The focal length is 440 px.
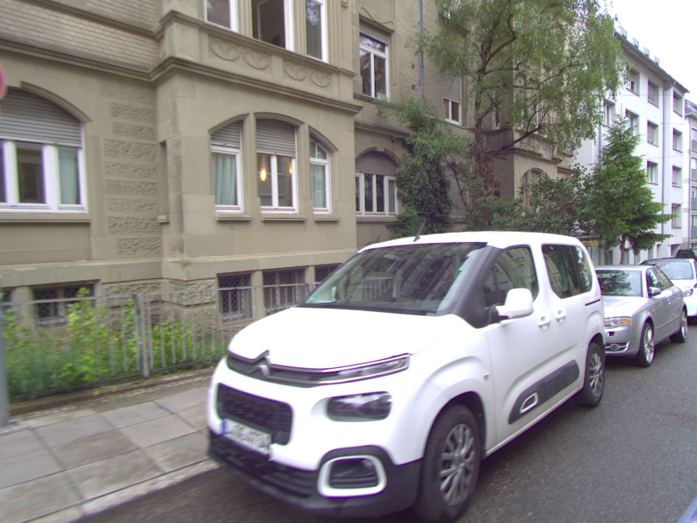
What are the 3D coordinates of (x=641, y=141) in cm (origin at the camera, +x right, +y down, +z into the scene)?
(2011, -790, 2936)

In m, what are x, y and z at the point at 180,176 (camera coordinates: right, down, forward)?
(-2.92, -1.42, 7.92)

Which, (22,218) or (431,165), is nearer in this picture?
(22,218)

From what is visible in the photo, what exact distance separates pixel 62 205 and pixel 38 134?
1.12 meters

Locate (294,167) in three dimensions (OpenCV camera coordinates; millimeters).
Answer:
(-1168, -1993, 9814)

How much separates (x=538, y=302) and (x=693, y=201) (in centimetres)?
5040

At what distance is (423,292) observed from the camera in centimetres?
480

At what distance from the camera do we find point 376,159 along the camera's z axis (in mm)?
13122

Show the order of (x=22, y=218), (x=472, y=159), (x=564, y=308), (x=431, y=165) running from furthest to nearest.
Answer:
1. (x=431, y=165)
2. (x=472, y=159)
3. (x=22, y=218)
4. (x=564, y=308)

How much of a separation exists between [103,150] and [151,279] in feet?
7.64

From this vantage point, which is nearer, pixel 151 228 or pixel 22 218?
pixel 22 218

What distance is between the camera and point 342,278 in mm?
4067

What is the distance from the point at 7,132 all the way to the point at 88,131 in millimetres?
1089

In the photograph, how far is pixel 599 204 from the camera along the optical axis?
12.0 metres

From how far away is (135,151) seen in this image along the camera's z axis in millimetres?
8325

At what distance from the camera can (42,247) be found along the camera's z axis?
24.6ft

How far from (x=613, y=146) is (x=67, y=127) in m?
26.5

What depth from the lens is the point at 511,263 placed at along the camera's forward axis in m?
3.64

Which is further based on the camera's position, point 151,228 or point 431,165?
point 431,165

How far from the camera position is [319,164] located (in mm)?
10440

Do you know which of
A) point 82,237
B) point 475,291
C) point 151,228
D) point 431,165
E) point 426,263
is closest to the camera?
point 475,291

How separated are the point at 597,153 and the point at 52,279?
2639 cm

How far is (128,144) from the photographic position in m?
8.24
